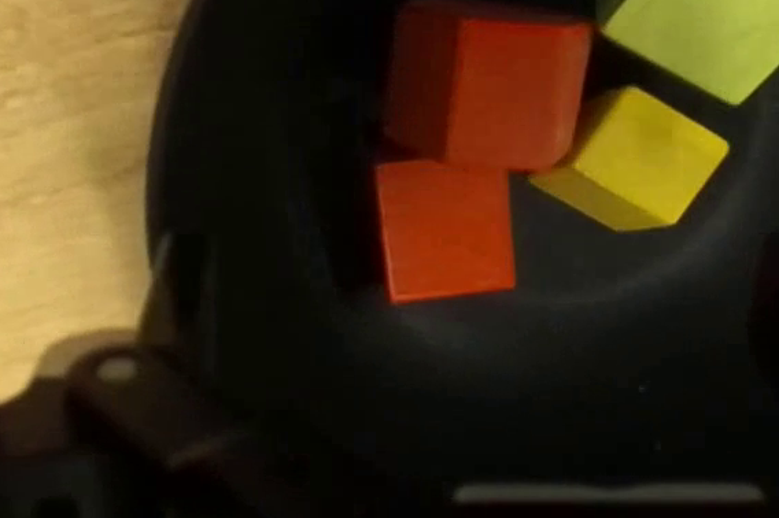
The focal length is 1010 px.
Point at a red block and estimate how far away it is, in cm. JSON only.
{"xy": [483, 92], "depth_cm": 17.8}
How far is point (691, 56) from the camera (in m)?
0.18
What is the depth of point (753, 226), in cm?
23.1
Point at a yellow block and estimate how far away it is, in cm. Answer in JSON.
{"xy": [642, 163], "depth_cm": 20.3}
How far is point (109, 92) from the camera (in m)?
0.22
